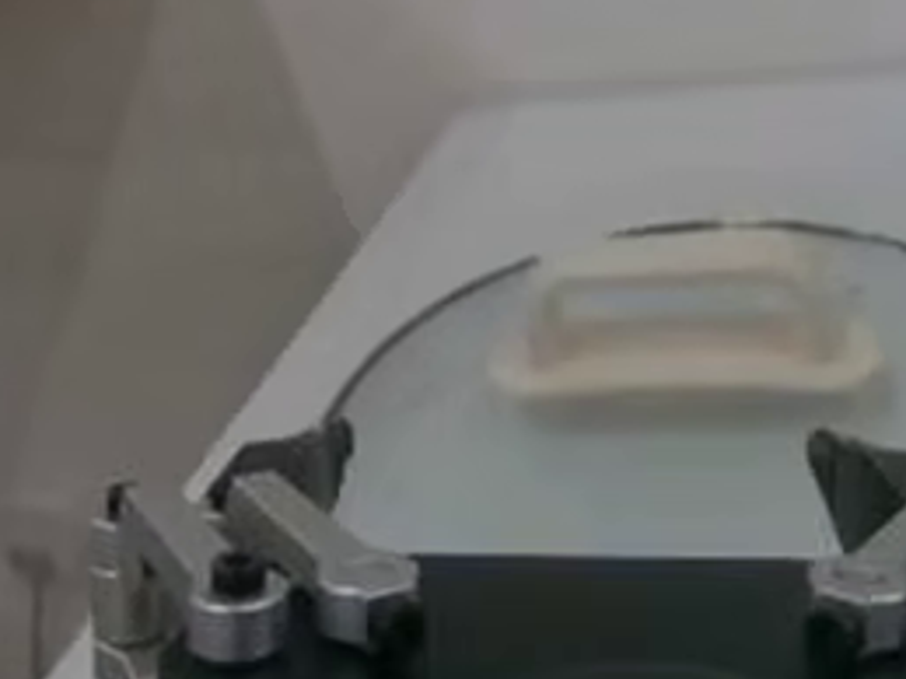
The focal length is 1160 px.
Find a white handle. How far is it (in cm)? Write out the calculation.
Location: (683, 316)
Edge pixels: (528, 318), (850, 309)
Span in the image = √((850 - 528)² + (318 - 309)²) = 322 px
Physical span ≈ 11.3 cm
Depth = focal length · physical span / span in the image = 1160 · 11.3 / 322 = 40.7 cm
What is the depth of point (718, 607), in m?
0.155
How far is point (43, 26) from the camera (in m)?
0.817
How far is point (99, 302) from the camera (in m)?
0.908
